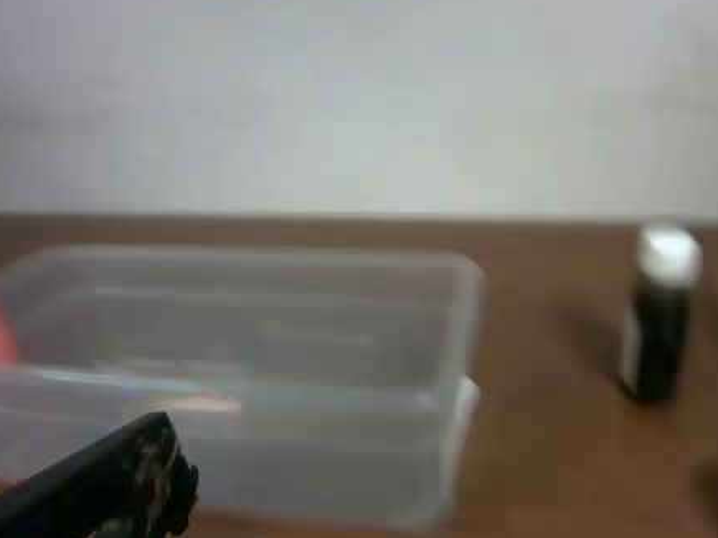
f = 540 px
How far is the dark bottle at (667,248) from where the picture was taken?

12.1 inches.

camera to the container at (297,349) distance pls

15.1 inches.

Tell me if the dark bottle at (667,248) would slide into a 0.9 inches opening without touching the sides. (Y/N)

N.

